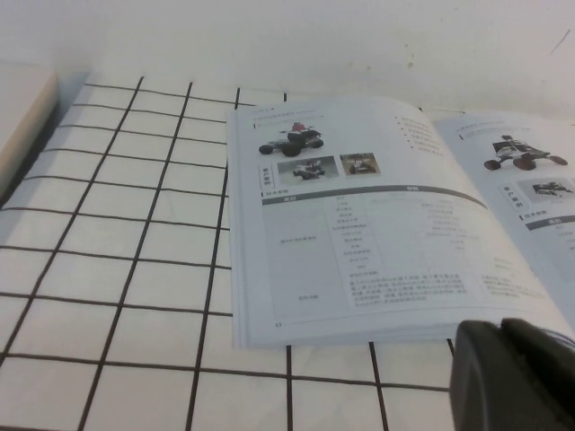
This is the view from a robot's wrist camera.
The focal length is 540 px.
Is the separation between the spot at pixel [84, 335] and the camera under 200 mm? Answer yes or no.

No.

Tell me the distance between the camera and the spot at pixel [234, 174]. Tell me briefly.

The depth is 426 mm.

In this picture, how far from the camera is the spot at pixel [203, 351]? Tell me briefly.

Approximately 290 mm.

